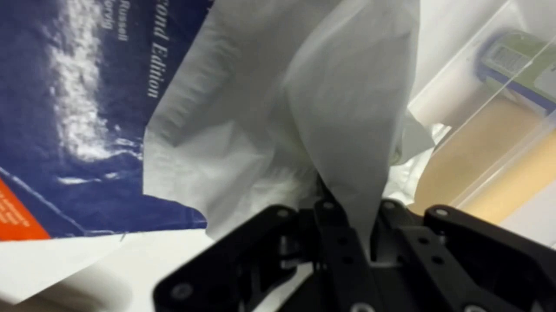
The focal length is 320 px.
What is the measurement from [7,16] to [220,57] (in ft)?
0.282

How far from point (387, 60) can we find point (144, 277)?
0.281 metres

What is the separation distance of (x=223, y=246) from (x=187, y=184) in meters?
0.086

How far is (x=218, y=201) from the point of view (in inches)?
6.91

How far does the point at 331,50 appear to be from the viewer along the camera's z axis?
5.78 inches

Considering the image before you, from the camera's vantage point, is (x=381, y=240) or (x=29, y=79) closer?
(x=381, y=240)

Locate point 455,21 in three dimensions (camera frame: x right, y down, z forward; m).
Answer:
(0.144, -0.112, 0.263)

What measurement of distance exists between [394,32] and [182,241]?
9.30 inches

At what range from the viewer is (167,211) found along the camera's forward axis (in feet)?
0.677

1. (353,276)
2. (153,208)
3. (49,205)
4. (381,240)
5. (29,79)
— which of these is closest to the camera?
(353,276)

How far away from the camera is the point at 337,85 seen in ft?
0.476

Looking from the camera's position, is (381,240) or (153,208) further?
(153,208)

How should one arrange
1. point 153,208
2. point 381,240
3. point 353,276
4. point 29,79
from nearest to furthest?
1. point 353,276
2. point 381,240
3. point 29,79
4. point 153,208

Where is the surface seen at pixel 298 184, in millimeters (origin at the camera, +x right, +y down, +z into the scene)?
(9, 14, 156)

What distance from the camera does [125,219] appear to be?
0.642ft

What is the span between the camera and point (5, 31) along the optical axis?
0.421ft

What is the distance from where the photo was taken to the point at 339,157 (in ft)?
0.468

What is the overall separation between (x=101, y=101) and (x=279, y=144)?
0.089m

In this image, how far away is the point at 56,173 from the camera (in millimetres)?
166

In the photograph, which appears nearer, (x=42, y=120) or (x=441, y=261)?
(x=441, y=261)

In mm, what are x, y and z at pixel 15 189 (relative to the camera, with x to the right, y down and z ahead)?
(-135, 16, 163)

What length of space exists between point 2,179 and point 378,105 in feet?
0.606

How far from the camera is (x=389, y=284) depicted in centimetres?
8.8
